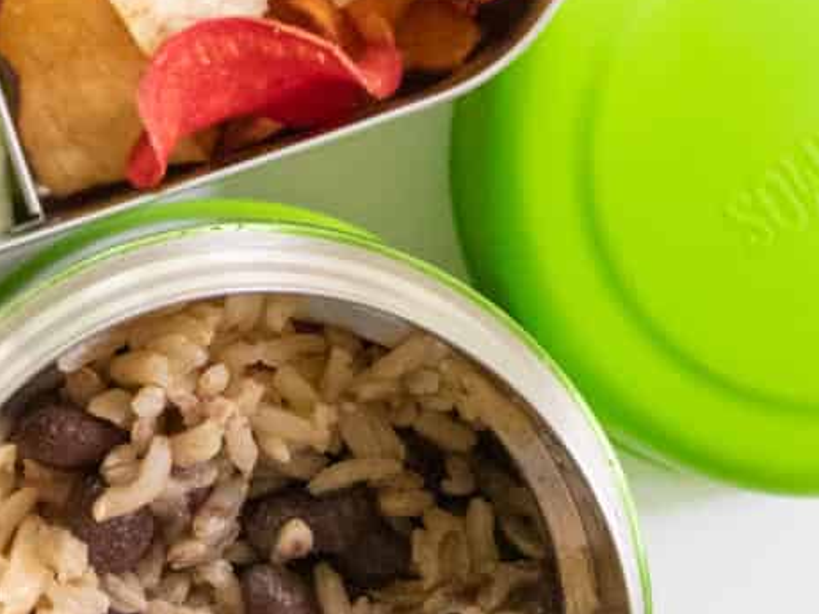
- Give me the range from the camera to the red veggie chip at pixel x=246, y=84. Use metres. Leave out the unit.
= 0.408
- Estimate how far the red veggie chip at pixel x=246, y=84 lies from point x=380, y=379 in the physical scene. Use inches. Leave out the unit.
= 1.9
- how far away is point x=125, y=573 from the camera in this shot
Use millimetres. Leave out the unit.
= 416
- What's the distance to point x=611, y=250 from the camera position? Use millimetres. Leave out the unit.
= 435
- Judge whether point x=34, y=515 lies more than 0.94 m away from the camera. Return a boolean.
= false
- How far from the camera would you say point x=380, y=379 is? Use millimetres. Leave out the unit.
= 420
